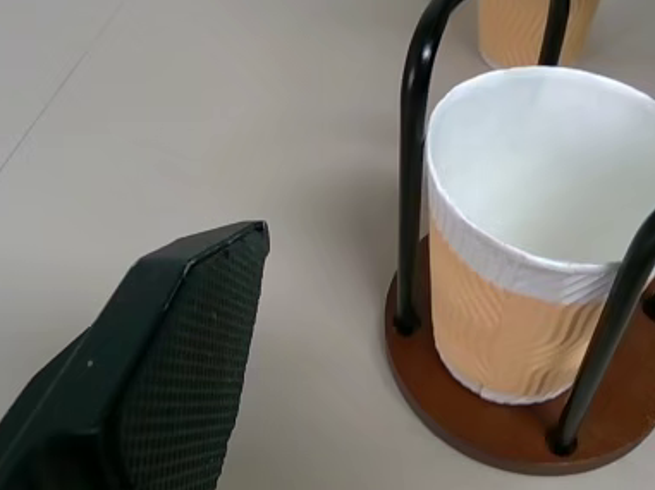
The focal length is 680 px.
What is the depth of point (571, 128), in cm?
20.7
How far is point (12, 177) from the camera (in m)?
0.285
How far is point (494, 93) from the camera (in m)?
0.198
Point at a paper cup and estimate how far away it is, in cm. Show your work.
Pixel: (549, 162)
Endpoints: (438, 349), (607, 79)
Size in the image = √((607 − 438)² + (349 − 79)²) = 319 px
Actual size ≈ 9.9 cm
Distance = focal length × actual size / size in the image = 680 × 9.9 / 319 = 21.1 cm
